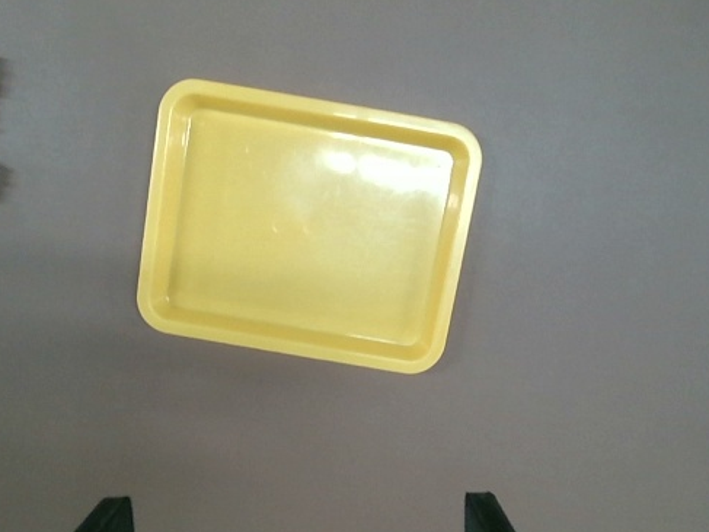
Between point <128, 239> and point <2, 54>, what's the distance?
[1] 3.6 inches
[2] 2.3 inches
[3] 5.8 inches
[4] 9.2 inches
[4]

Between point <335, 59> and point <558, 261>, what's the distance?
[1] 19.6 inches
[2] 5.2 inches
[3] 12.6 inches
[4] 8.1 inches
[3]

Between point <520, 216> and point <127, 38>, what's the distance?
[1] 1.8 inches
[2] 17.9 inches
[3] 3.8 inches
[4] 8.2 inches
[2]

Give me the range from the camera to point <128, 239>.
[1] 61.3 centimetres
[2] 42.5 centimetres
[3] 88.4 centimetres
[1]

